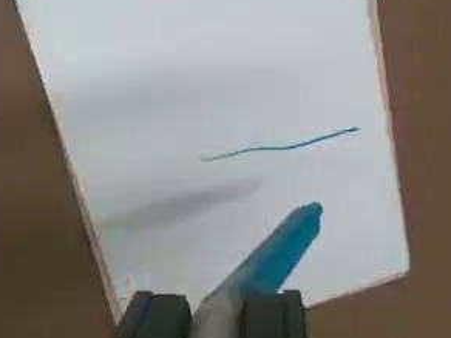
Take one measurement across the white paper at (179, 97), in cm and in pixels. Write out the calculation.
True span ≈ 22.1 cm
Edge pixels: (55, 116), (383, 68)
Span in pixels = sqrt((383 - 55)^2 + (116 - 68)^2) = 331 px
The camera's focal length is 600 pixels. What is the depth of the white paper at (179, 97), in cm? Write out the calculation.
Depth = focal length * true span / span in pixels = 600 * 22.1 / 331 = 40.1 cm
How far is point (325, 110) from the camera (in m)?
0.41
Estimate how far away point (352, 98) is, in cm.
41.5
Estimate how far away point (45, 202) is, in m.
0.38
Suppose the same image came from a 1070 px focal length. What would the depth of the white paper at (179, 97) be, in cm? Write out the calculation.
Depth = focal length * true span / span in pixels = 1070 * 22.1 / 331 = 71.4 cm
